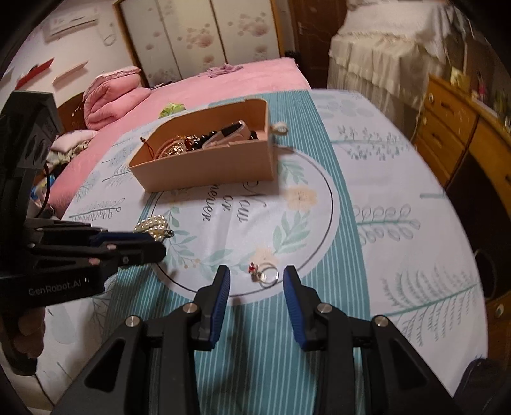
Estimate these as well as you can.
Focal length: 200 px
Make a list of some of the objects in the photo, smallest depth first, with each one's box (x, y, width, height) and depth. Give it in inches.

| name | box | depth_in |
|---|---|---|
| silver ring | [258, 262, 21, 26] | 5.4 |
| beige storage box | [129, 99, 147, 93] | 7.1 |
| pink bed | [49, 58, 261, 159] | 35.8 |
| pink folded quilt | [85, 87, 66, 43] | 46.4 |

